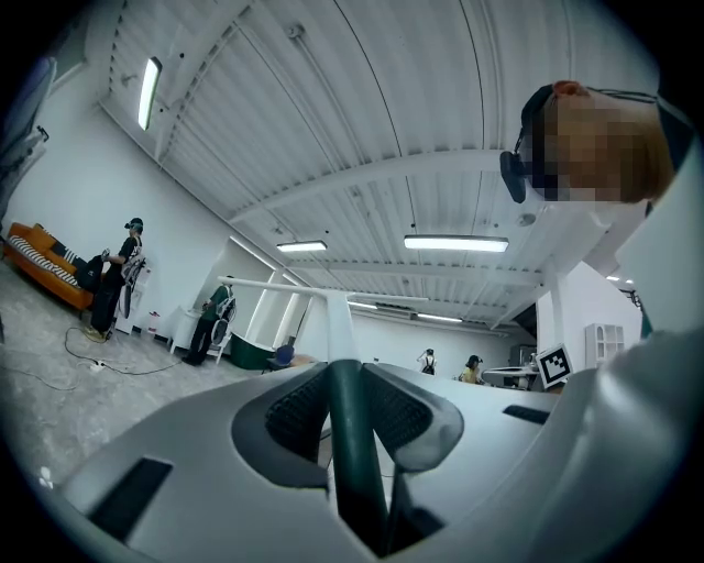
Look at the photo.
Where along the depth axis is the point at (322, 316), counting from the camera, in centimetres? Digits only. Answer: 632.5
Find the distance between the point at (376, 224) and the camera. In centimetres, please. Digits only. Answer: 224.4
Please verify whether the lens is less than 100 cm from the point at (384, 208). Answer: No.
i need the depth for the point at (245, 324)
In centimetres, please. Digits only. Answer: 373.0
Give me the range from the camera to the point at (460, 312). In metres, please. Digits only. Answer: 3.854
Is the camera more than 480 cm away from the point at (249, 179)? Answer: No.
